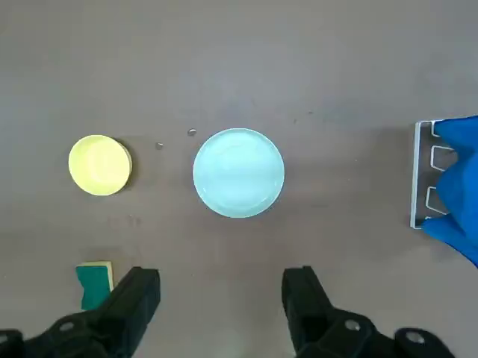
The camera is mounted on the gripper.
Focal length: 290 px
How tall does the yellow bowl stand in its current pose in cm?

It's 3.9 centimetres tall.

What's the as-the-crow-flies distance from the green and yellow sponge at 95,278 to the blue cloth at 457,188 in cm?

Somewhere around 71.8 centimetres.

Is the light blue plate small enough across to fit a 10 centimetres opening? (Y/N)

N.

